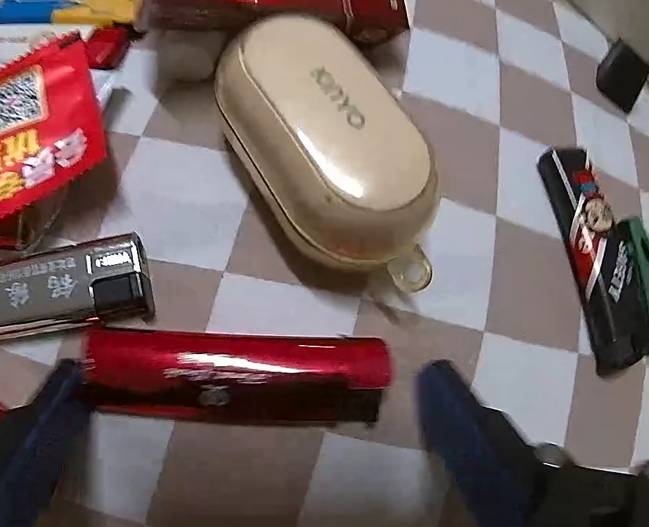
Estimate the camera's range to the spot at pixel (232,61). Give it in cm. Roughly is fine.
10 centimeters

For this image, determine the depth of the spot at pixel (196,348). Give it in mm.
102 millimeters

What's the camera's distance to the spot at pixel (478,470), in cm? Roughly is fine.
8 centimeters

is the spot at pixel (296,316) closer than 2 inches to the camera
no

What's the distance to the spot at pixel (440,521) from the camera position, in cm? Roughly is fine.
11 centimeters

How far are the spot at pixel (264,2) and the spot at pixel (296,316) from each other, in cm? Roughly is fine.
9 centimeters

